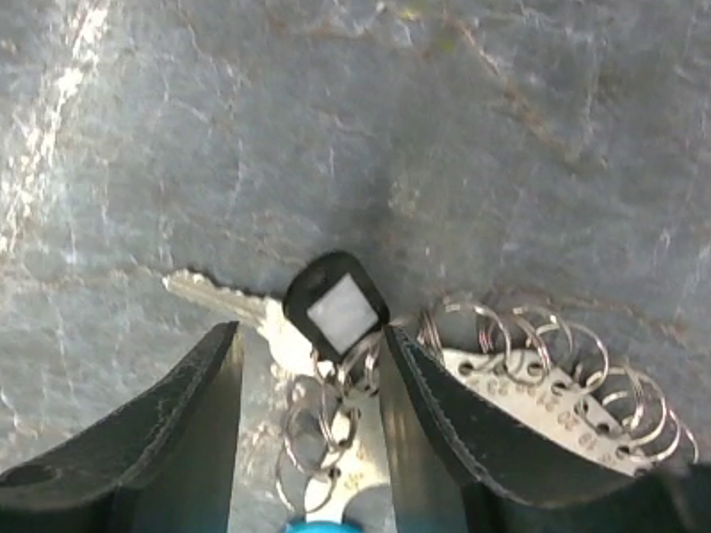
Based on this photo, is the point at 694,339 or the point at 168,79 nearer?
the point at 168,79

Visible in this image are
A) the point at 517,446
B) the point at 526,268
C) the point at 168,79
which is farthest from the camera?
the point at 526,268

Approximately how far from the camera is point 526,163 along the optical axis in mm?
187

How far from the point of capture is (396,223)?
18.9 centimetres

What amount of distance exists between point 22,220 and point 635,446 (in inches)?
7.33

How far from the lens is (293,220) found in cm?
18.6

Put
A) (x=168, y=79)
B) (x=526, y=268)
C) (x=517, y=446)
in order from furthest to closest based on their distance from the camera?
1. (x=526, y=268)
2. (x=168, y=79)
3. (x=517, y=446)

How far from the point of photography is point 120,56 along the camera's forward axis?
172 millimetres

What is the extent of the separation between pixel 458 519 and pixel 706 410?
0.169m

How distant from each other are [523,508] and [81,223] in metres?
0.159

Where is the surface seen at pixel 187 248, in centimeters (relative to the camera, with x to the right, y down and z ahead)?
(-4.5, -0.5, 18.6)

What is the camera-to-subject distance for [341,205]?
0.186 meters

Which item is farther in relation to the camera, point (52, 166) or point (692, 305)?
point (692, 305)

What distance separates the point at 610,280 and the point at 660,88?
0.174 ft

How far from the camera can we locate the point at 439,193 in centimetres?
18.7

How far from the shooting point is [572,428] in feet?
0.681

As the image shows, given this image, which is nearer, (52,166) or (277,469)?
(52,166)

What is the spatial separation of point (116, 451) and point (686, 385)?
0.581 ft

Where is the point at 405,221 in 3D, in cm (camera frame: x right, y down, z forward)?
(1.3, -1.2, 18.9)

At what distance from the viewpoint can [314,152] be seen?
182 millimetres

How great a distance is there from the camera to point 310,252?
0.620 feet

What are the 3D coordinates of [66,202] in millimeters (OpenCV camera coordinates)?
(-77, -17, 180)

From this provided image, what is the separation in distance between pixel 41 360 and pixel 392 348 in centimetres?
11.4
